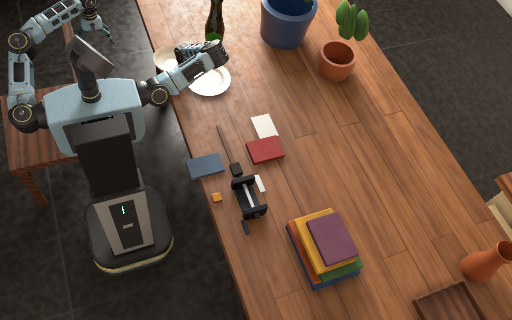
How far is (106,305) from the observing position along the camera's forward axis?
7.914ft

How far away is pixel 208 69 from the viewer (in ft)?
5.614

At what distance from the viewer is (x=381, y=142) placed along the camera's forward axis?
2230mm

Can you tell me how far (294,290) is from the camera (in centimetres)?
177.7

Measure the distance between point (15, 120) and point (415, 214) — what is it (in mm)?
1709

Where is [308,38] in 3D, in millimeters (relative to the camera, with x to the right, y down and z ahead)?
(308, -713, 2556)

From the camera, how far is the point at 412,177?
7.033 ft

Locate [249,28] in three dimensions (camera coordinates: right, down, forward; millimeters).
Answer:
(-38, -765, 2534)

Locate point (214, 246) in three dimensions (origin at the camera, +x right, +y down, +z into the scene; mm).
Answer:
(-254, 530, 2669)

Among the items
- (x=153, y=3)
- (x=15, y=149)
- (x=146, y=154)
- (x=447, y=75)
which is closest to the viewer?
(x=15, y=149)

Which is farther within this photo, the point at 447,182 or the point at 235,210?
the point at 447,182

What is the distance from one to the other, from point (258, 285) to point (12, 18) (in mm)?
2992

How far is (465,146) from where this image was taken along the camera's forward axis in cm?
334.6

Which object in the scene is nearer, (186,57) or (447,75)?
(186,57)

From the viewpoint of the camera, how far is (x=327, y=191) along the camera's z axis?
203.8cm

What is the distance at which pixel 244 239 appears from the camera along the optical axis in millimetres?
1861

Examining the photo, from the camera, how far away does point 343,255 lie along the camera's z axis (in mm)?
1723

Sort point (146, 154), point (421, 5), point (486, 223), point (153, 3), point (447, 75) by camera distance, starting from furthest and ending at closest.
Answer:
point (421, 5) → point (447, 75) → point (146, 154) → point (153, 3) → point (486, 223)

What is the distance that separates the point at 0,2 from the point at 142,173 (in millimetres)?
1964

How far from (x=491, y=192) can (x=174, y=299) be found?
2341 mm

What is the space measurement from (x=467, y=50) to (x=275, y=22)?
2.442 m

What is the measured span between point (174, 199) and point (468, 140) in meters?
2.287

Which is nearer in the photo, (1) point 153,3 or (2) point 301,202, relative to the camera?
(2) point 301,202
